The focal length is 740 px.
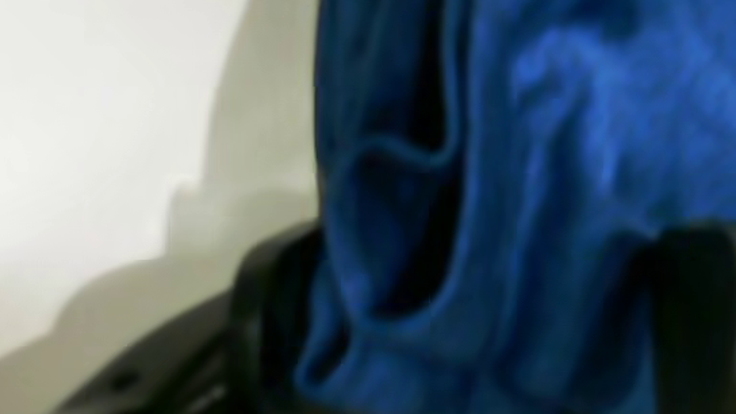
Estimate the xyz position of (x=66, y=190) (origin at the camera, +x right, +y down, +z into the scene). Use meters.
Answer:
(-0.040, -0.002, 0.113)

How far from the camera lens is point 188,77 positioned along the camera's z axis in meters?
0.121

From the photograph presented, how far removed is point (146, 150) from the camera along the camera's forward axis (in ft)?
0.386

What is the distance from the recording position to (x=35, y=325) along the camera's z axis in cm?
10.9

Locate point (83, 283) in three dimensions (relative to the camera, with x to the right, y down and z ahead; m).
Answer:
(-0.038, 0.011, 0.112)

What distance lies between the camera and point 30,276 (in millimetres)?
110

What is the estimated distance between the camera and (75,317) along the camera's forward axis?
0.111m

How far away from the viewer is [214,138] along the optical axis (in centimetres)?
12.1

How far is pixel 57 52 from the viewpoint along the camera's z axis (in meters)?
0.116

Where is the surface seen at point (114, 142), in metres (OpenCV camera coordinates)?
(-0.034, -0.008, 0.116)

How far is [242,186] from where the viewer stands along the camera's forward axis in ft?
0.397

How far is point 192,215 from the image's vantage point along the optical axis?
118 mm

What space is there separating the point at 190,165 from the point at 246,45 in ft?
0.068
